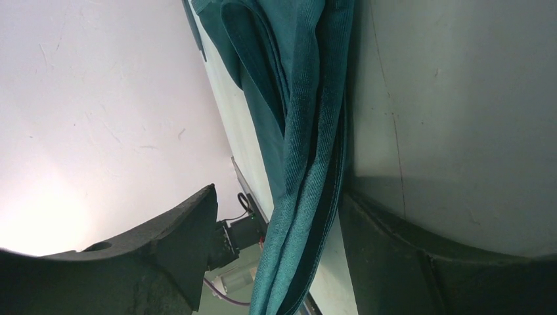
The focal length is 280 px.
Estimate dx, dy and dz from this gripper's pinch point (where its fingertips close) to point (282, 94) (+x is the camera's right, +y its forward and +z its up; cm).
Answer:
(0.2, 1.5, 5.4)

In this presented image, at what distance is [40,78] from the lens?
63.9 centimetres

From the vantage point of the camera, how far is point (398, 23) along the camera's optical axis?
0.256ft

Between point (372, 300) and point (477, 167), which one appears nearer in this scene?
point (477, 167)

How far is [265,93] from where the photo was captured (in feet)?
0.553

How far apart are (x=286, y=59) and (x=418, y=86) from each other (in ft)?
0.262

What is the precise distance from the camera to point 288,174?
0.132 m

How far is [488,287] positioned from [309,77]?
0.083 meters

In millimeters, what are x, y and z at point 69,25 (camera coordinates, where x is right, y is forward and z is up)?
(-470, 624, 296)

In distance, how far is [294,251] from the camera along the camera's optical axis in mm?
148

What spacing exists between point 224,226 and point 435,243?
55.9 cm

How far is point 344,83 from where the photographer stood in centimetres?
10.7

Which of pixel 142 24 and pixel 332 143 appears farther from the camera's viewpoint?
pixel 142 24

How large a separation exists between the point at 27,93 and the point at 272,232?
77.3 centimetres

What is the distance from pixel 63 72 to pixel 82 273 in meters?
0.796

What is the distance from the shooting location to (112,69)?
682 mm

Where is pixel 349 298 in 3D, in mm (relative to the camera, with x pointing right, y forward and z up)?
(52, 213, -107)

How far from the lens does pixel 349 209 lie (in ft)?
0.409

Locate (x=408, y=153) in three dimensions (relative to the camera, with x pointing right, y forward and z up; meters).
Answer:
(0.042, 0.093, 0.001)

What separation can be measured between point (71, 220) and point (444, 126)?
3.115 ft

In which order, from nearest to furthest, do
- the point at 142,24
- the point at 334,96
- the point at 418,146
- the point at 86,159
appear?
the point at 418,146
the point at 334,96
the point at 142,24
the point at 86,159

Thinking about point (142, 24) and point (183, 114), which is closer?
point (142, 24)

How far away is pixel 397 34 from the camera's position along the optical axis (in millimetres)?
80

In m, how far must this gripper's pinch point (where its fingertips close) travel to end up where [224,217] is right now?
0.839

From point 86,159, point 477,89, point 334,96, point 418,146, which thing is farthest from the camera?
point 86,159

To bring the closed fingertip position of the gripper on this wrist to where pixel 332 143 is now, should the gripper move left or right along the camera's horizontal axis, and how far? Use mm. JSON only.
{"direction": "right", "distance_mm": 23}

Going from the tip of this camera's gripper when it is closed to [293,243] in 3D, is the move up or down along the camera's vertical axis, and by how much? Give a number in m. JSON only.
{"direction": "down", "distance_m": 0.027}
